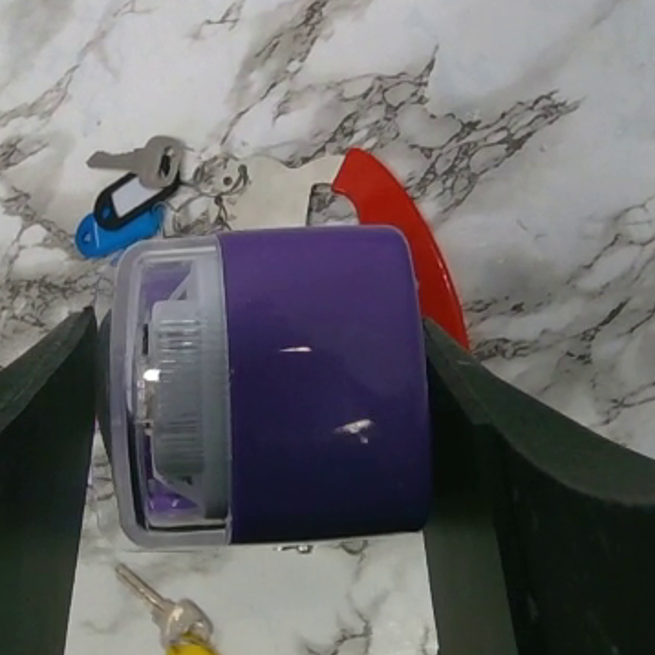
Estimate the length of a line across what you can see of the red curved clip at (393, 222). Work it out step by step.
Actual span: about 7.9 cm
Edge pixels: (346, 158), (464, 319)
Span in pixels = sqrt((464 - 346)^2 + (319 - 158)^2) = 200 px
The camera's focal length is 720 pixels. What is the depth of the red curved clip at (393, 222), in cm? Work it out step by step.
Distance from the camera = focal length * actual span / span in pixels = 720 * 7.9 / 200 = 28.4 cm
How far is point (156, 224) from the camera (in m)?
0.33
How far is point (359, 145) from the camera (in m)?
0.29
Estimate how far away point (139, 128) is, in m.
0.33
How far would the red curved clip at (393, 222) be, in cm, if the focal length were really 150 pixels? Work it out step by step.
Distance from the camera = focal length * actual span / span in pixels = 150 * 7.9 / 200 = 5.9 cm
